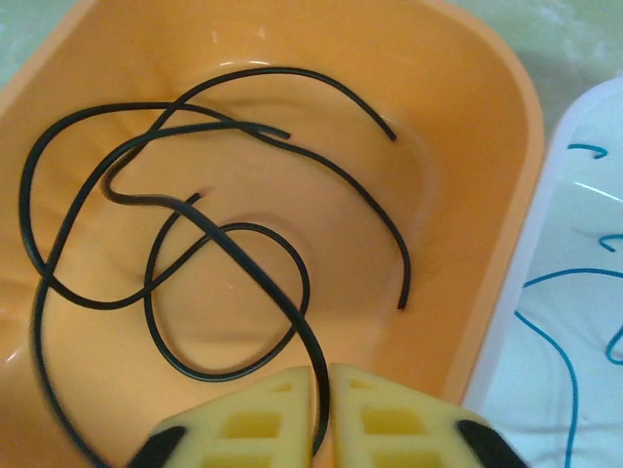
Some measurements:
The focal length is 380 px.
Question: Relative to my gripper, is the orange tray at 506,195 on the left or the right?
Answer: right

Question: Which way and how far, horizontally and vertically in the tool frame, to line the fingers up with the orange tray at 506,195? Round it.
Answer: right by 6 cm and up by 3 cm

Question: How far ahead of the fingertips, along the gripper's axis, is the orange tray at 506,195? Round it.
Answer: 5 cm

